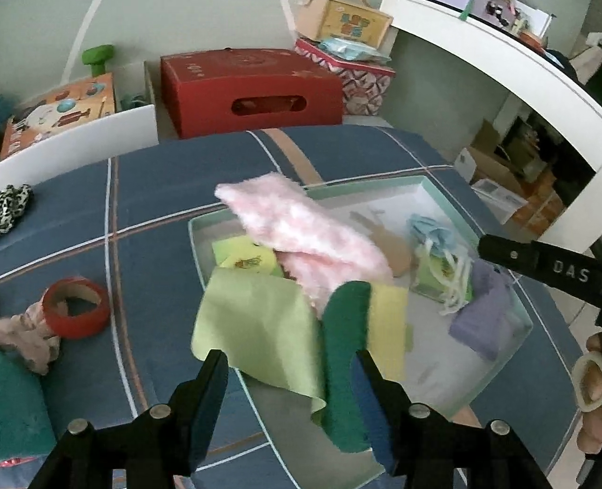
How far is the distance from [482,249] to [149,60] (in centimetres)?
71.8

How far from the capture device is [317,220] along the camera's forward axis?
0.217 meters

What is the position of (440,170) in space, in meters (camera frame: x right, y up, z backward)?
(0.231, 0.130, -0.432)

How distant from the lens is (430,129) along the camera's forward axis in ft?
3.911

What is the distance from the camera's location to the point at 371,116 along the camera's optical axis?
712mm

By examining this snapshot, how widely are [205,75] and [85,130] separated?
220 mm

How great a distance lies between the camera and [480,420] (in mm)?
191

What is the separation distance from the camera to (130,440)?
0.175 feet

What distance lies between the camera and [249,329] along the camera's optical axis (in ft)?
0.598

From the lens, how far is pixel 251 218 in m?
0.208

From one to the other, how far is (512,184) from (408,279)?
0.656 meters

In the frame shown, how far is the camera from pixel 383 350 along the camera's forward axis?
0.461 ft

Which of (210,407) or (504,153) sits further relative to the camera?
(504,153)

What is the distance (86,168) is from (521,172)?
6.186 ft

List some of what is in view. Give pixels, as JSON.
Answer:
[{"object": "yellow-green sponge", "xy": [360, 341]}]

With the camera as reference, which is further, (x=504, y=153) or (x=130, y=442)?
(x=504, y=153)

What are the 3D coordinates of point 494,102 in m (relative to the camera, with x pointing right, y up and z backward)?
(1.097, 0.852, -1.222)

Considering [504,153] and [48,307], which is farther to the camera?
[504,153]
